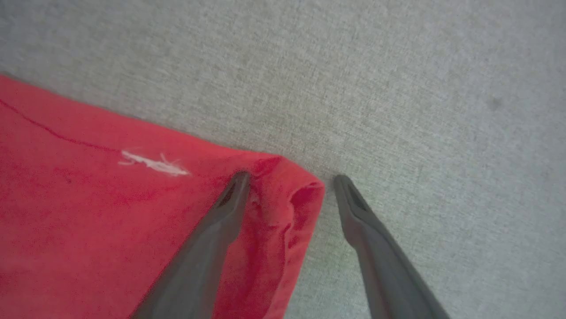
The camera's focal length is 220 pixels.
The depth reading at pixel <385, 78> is 0.108 metres.
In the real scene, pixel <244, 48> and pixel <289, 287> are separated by 0.109 metres, point to point.
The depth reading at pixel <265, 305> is 0.096 metres.
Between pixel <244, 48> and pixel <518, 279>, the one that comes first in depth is pixel <244, 48>.
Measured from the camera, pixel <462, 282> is 0.123 metres away.
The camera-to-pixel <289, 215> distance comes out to 0.091 metres.
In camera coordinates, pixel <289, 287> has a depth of 0.099 metres.
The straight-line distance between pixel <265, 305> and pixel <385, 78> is 0.121 metres.
